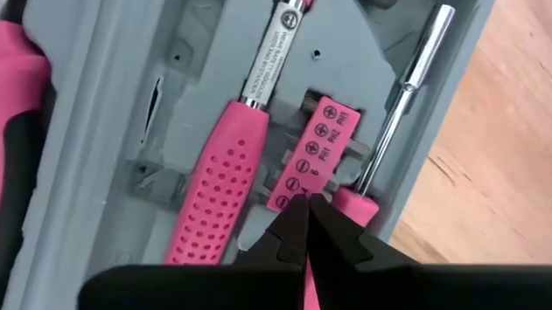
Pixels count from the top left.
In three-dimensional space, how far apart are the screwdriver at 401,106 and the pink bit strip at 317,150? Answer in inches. approximately 1.6 in
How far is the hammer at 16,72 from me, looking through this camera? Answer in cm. approximately 8.8 cm
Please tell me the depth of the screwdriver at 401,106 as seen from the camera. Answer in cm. approximately 11.3 cm
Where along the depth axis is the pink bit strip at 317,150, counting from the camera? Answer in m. approximately 0.106 m
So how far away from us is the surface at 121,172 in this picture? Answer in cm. approximately 10.2 cm
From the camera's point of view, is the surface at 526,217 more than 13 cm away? yes
